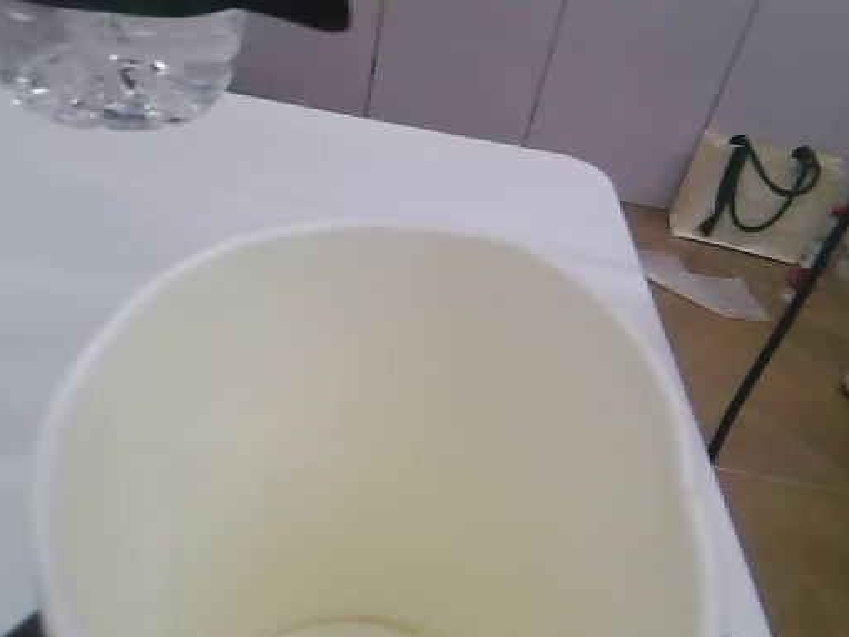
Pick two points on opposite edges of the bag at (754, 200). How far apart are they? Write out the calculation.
True span ≈ 25.4 cm
Edge pixels: (743, 250), (768, 146)
Span in the image = √((768 - 743)² + (250 - 146)²) = 107 px
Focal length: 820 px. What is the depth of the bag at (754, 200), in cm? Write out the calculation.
Depth = focal length · true span / span in the image = 820 · 25.4 / 107 = 194.7 cm
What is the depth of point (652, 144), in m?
2.061
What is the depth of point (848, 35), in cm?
185.2
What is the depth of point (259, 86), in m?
2.072
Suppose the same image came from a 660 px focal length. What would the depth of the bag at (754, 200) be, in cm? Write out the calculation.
Depth = focal length · true span / span in the image = 660 · 25.4 / 107 = 156.7 cm
